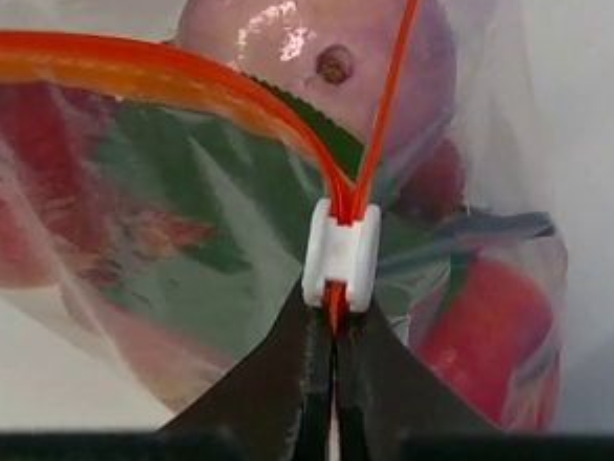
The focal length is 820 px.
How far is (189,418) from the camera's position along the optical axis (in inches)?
3.34

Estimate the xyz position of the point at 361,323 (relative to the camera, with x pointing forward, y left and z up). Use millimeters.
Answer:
(117, -8, -13)

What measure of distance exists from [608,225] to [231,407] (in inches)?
12.67

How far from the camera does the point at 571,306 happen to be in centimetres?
35.8

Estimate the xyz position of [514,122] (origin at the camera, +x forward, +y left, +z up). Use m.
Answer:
(0.397, -0.102, 0.053)

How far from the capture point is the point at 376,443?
2.97 inches

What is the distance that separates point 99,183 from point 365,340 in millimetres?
90

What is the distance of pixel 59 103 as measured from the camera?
0.162 metres

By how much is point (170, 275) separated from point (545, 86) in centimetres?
27.7

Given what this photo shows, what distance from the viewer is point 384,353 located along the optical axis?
0.342 feet

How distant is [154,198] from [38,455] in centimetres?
14.2

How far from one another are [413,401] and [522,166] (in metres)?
0.315

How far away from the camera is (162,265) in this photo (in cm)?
19.0

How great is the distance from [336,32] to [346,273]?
0.104m

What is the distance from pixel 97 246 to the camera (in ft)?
0.640

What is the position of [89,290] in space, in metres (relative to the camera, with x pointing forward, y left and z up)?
(0.212, 0.055, -0.015)

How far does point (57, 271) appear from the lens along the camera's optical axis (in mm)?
210

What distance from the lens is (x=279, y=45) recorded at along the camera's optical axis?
208mm
